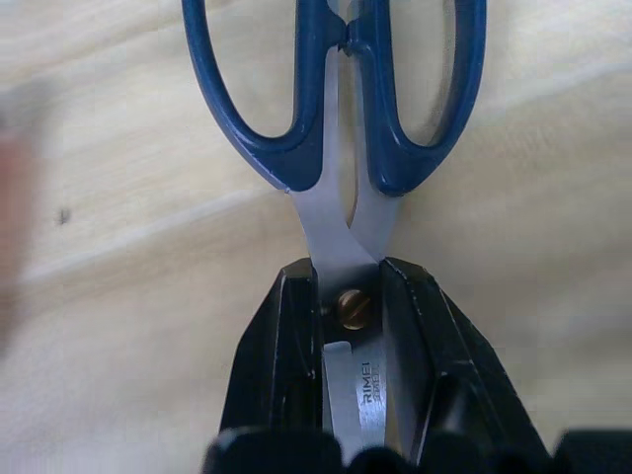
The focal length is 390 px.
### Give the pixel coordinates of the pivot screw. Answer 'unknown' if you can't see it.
column 353, row 307

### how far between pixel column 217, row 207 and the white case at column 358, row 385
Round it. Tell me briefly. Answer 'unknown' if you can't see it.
unknown

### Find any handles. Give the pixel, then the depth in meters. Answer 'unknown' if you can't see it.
column 309, row 99, 0.10 m

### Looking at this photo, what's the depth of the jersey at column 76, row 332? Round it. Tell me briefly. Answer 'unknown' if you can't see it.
unknown

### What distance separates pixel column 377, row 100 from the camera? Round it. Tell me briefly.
About 0.10 m.

